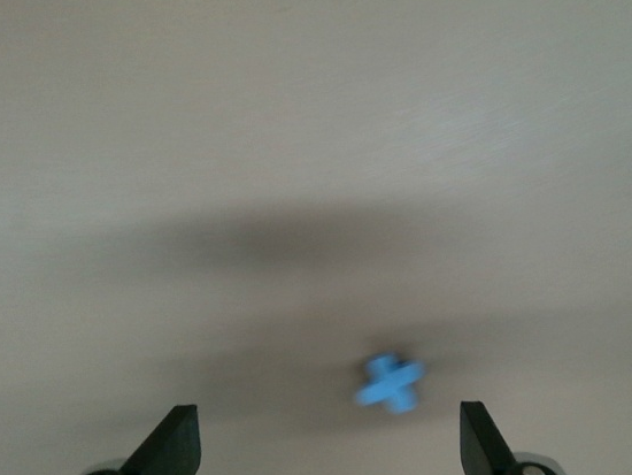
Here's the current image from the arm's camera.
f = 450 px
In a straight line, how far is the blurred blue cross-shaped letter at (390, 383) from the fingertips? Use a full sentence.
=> The straight-line distance between the gripper tips and the blurred blue cross-shaped letter at (390, 383) is 0.053 meters.
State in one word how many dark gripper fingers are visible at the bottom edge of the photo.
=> two
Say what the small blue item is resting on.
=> a plain greyish-beige surface
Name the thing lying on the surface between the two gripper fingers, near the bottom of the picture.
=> a blue cross-shaped piece
